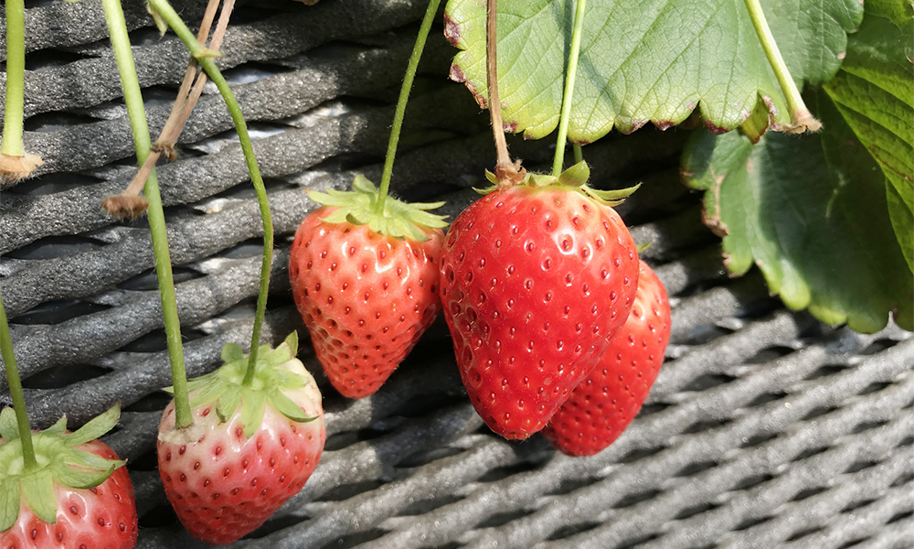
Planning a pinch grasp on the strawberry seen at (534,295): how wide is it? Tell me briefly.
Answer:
Best guess: 1.2 in.
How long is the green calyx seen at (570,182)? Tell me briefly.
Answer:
1.0 in or so.
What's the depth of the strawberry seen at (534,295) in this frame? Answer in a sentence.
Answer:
The strawberry seen at (534,295) sits about 5.8 in away.
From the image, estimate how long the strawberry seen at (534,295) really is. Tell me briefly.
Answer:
1.8 in or so.
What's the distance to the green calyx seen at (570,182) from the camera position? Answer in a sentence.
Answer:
It's about 5.9 in away.
